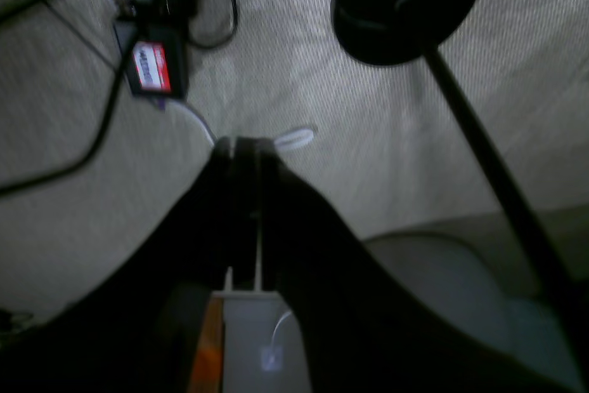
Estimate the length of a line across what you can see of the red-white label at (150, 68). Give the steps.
Physical size ≈ 7.9 cm
Edges: (146, 42), (155, 90)
Size in the image = √((155 − 146)² + (90 − 42)²) = 49 px
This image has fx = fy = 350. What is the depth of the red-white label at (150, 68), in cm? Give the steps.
Distance = focal length × physical size / size in the image = 350 × 7.9 / 49 = 56.4 cm
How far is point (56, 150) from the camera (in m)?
0.841
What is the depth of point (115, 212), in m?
1.052
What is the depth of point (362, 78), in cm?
68.4
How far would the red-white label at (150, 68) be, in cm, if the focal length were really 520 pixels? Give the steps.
Distance = focal length × physical size / size in the image = 520 × 7.9 / 49 = 83.8 cm
